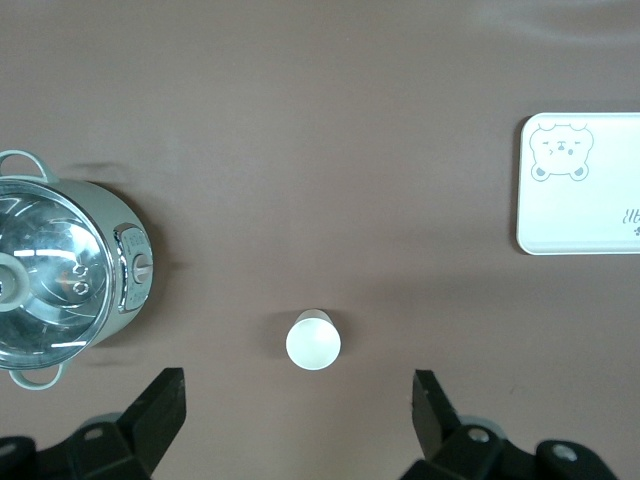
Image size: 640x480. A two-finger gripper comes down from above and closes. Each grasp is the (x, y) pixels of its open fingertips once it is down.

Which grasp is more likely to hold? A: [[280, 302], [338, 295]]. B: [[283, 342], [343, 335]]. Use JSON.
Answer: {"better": "B", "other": "misses"}

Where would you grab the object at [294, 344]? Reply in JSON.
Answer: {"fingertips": [[282, 337], [343, 337]]}

